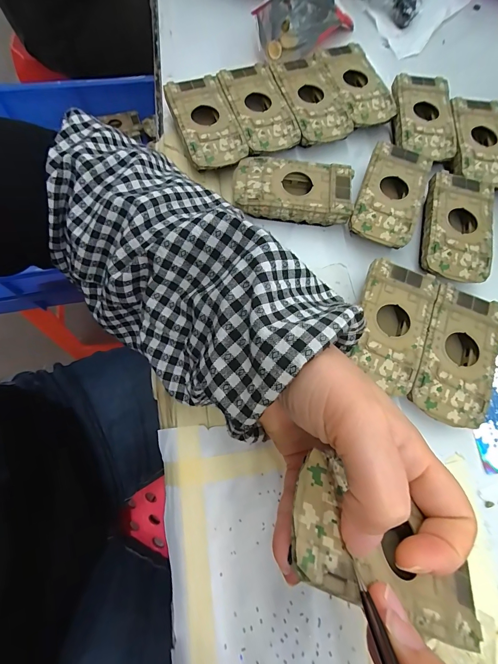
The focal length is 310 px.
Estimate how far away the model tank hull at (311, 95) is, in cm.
29.8
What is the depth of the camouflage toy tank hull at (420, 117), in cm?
30.0
